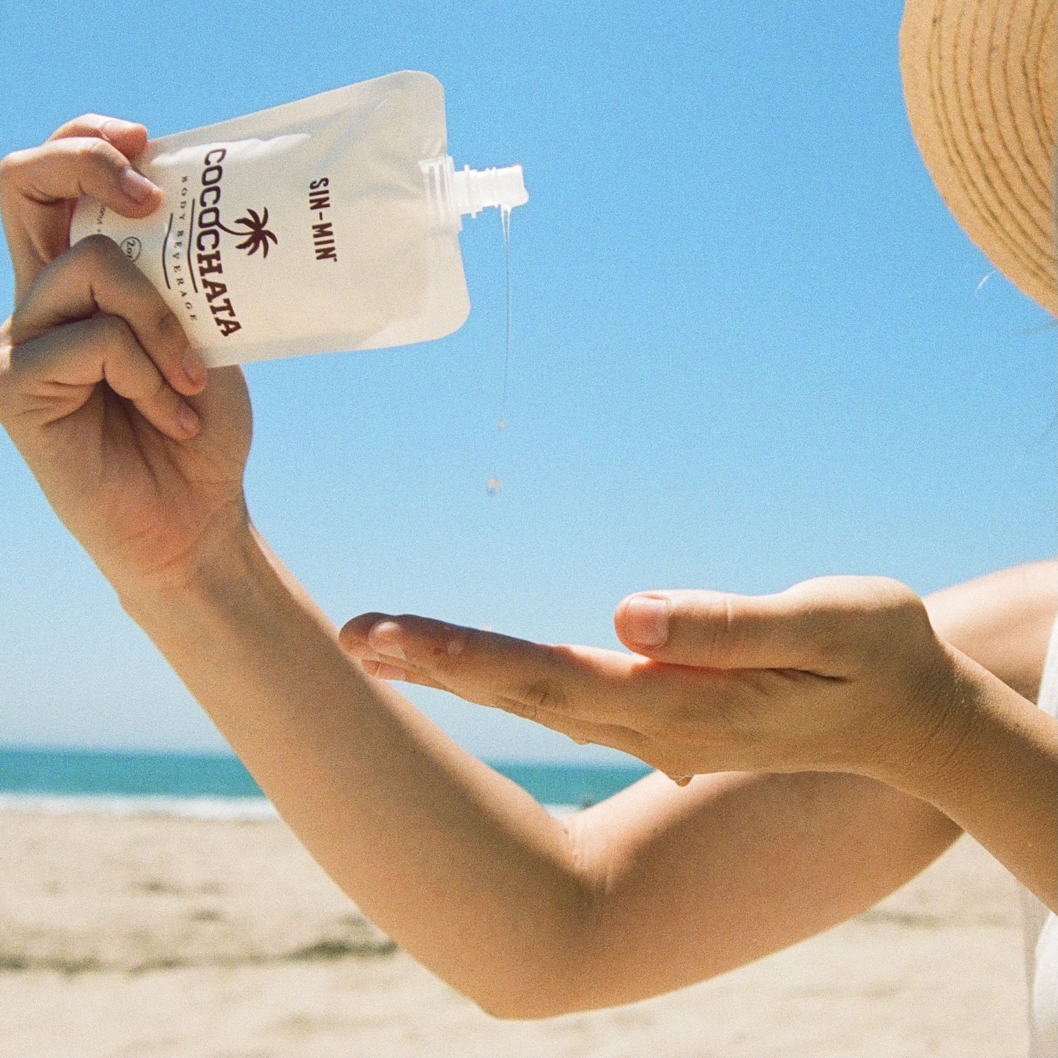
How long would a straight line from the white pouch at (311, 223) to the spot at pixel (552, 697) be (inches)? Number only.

6.5

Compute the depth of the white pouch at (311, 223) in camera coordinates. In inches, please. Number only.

19.7

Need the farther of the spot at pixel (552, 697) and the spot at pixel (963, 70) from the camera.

spot at pixel (963, 70)

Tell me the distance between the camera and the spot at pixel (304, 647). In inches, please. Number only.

22.3

